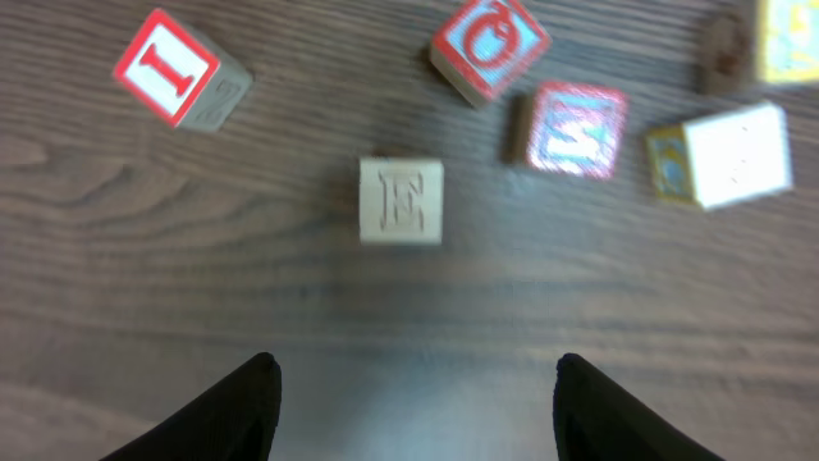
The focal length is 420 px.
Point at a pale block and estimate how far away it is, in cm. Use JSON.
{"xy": [402, 183], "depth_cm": 14.9}
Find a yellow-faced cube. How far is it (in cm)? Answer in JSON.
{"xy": [721, 154], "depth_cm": 14.3}
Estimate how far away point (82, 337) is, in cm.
19.9
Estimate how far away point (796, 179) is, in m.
0.171
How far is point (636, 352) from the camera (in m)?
0.187
